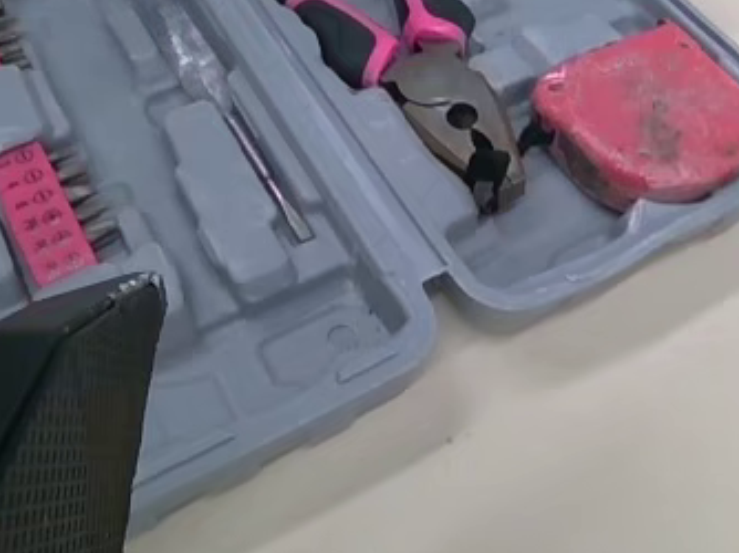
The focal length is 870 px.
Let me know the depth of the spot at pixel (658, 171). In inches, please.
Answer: 9.1 in
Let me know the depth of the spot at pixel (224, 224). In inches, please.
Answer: 9.0 in
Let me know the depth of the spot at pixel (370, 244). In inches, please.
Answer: 8.8 in
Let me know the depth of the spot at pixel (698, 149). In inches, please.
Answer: 9.3 in
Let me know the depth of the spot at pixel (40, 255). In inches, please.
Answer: 8.7 in
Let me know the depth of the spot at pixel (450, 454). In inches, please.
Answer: 8.4 in
